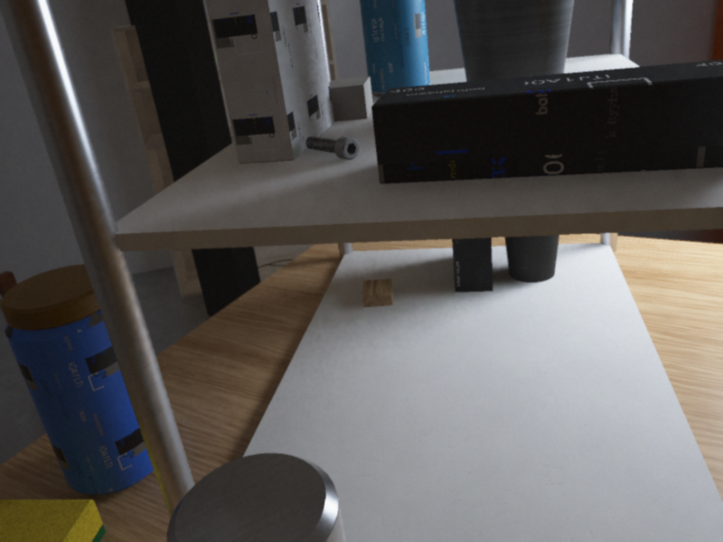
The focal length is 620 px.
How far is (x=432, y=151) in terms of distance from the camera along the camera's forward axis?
288mm

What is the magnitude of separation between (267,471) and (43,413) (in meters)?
0.221

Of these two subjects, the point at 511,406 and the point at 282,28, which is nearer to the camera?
the point at 282,28

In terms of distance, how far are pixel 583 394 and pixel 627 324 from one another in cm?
11.1

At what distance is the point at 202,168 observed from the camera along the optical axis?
37.3 centimetres

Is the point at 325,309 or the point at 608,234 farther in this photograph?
the point at 608,234

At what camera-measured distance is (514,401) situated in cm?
45.3

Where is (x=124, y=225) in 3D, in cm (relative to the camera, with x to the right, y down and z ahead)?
(-11.1, -2.1, 29.0)

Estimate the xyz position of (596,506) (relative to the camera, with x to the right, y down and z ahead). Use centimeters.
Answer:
(13.6, 13.7, 35.9)

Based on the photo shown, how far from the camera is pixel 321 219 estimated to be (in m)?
0.266

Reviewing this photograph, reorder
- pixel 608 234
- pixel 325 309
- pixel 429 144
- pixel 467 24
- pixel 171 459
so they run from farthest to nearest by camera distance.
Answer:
1. pixel 608 234
2. pixel 325 309
3. pixel 467 24
4. pixel 171 459
5. pixel 429 144

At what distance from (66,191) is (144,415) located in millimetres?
119

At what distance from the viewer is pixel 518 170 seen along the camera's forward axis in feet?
0.931

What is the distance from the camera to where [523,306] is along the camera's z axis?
578 mm

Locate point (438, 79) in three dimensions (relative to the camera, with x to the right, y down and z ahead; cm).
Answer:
(7.3, -18.2, 58.7)

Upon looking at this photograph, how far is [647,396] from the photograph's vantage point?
0.442 meters

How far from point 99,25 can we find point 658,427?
2582mm

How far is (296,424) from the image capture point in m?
0.459

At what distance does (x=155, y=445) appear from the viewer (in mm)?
321

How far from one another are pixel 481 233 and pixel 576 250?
46.6 cm

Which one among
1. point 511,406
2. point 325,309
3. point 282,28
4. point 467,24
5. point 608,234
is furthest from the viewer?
point 608,234

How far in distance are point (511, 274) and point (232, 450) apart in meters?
0.331

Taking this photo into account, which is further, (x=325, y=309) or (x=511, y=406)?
(x=325, y=309)
